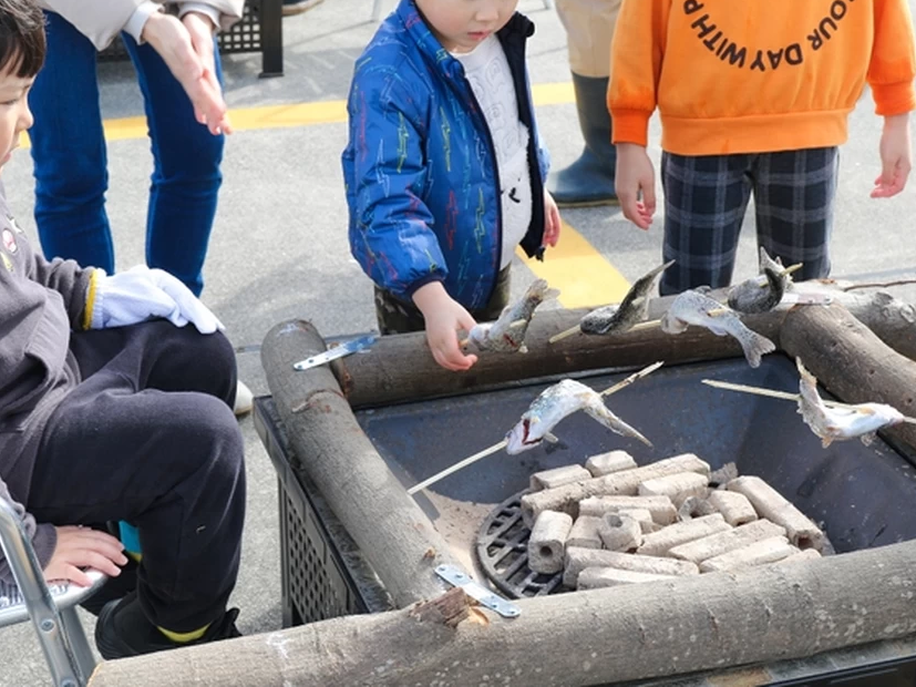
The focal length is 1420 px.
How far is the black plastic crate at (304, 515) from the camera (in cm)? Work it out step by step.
Endpoints: (268, 394), (301, 625)
Real size ~ 38.9 cm
Size in the image = sqrt((301 - 268)**2 + (625 - 394)**2) = 233 px
Depth = focal length * real size / size in the image = 1420 * 38.9 / 233 = 237.1 cm
